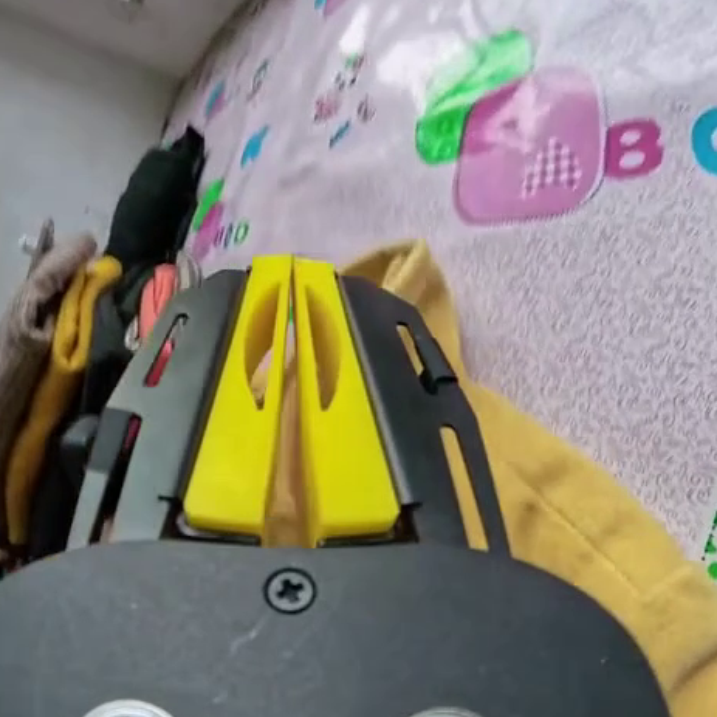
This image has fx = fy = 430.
Can you tell how far the spot at (257,10) is from the camera? I need it in millimeters. Format: JSON
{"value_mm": 1103}

Find the real distance, not the image one, between the spot at (152,98) and the spot at (28,425). I need it in millimeters. Format: JSON
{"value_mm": 2064}

Compute the depth difference, the spot at (28,425) minus the spot at (510,109). I need it in millimeters. Format: JSON
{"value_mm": 220}

the camera and the spot at (78,370) less than 1000 millimetres apart? Format: JSON
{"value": true}

Where along the depth axis is the spot at (132,6), counting from the camera? I need it in millimeters. Format: JSON
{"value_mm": 1278}

How far is the spot at (152,98) from where the picture was taken? I need it in millimeters. Format: JSON
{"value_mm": 1830}

Tell me the distance from the viewpoint to the spot at (428,68). I need it in millimeters. Format: JSON
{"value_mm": 395}

how far apart the spot at (132,6) and the spot at (78,370)
I need it in millimeters. Format: JSON
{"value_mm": 1816}

